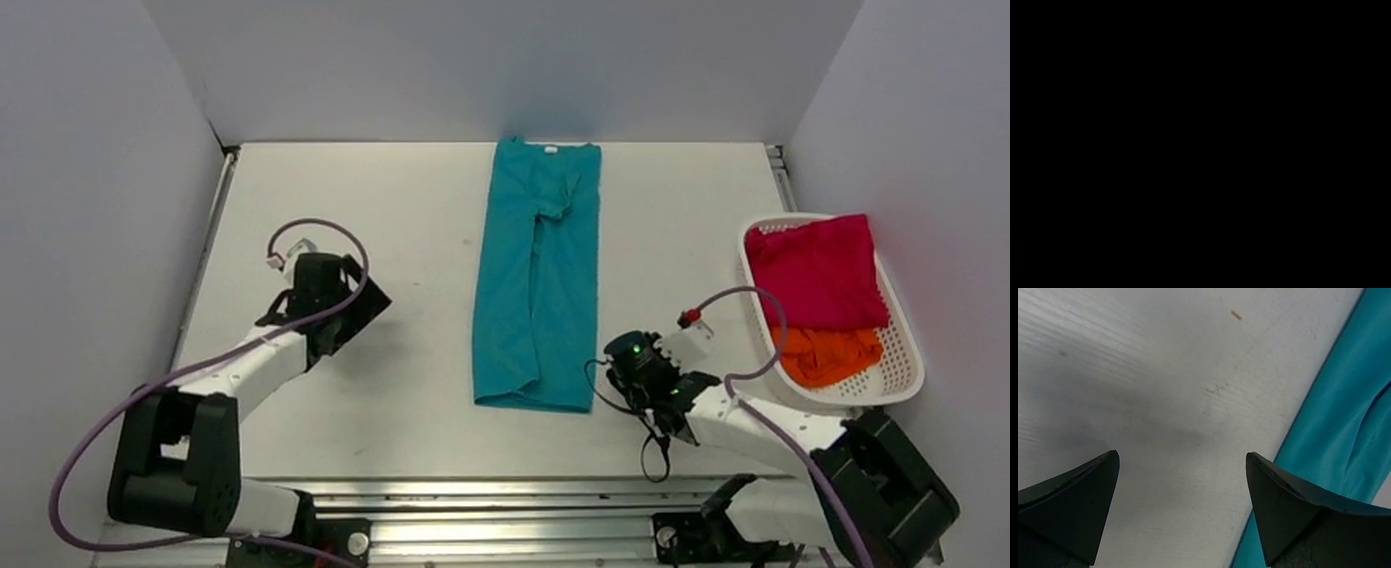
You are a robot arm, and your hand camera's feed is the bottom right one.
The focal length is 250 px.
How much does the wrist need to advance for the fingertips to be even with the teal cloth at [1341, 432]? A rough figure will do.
7 cm
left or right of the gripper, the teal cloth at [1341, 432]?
Right
